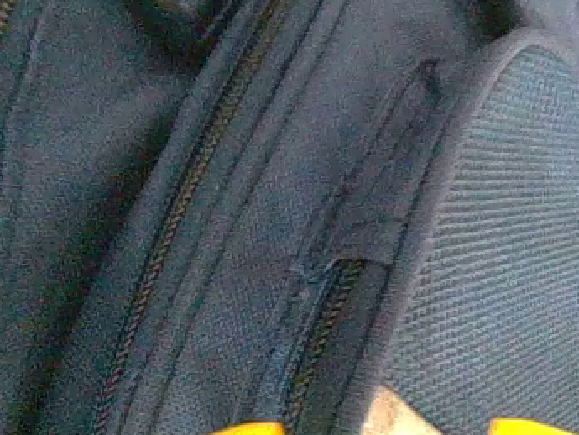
When the point at <521, 78> and the point at <400, 264> are compared by distance to the camera, the closer is the point at <400, 264>.
The vector from the point at <561, 76> to the point at <400, 264> has a length of 7.0 cm.
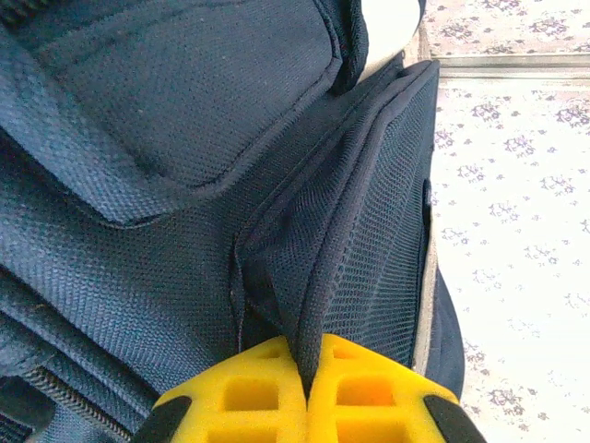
When the point at <482, 64> and the point at <149, 27> are compared by distance to the camera, the closer is the point at <149, 27>.
The vector from the point at <482, 64> to the point at <149, 27> has a length of 71.1 cm.
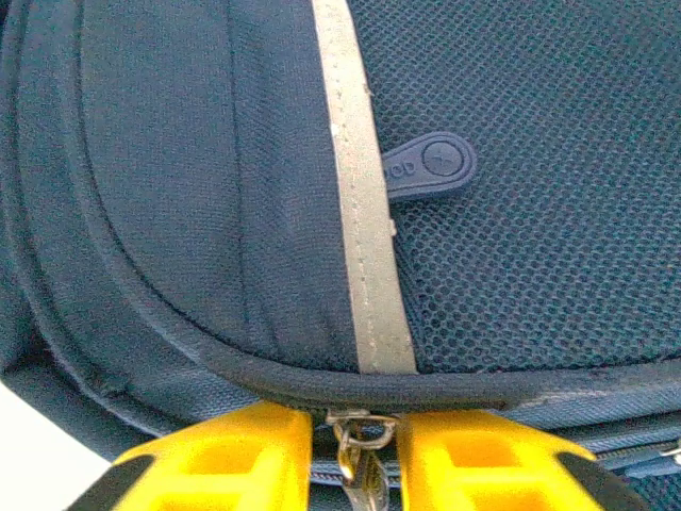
When the point at <532, 318> and the point at <541, 442> are compared by distance to the camera, the closer is the point at <541, 442>.
The vector from the point at <540, 449> to the point at <218, 447> has a length of 5.2 cm.
